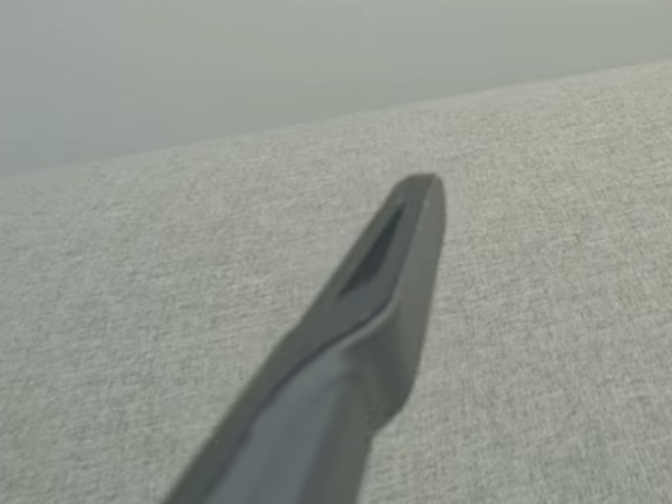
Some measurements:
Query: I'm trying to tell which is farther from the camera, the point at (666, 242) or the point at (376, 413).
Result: That would be the point at (666, 242).
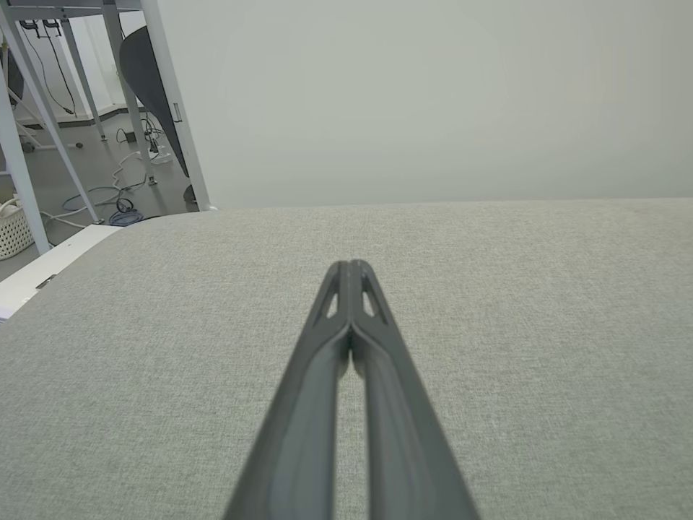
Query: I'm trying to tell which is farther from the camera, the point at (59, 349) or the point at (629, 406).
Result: That would be the point at (59, 349).
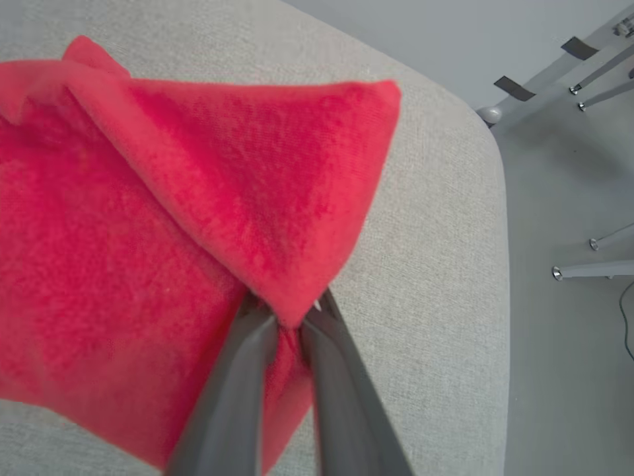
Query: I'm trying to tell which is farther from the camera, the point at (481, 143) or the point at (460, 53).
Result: That would be the point at (460, 53).
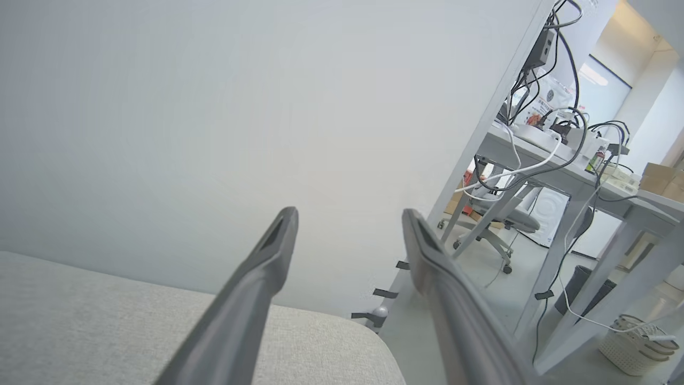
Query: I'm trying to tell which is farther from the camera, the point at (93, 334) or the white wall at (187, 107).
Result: That would be the white wall at (187, 107).
